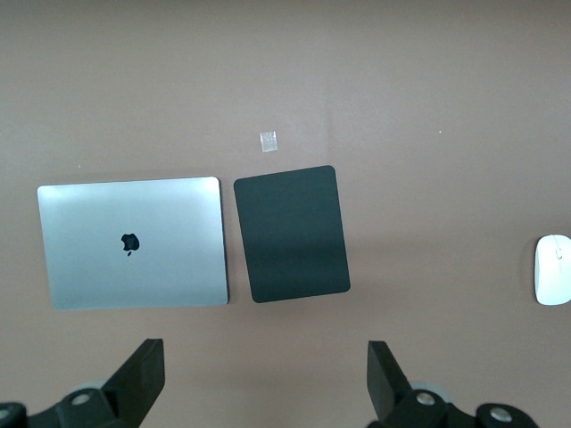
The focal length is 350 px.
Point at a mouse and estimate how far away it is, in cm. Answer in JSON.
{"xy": [552, 269], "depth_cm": 53.4}
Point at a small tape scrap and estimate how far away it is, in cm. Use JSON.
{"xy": [268, 141], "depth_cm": 54.5}
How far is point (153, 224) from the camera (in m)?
0.559
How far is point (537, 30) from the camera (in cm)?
50.5
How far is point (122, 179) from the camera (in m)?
0.564
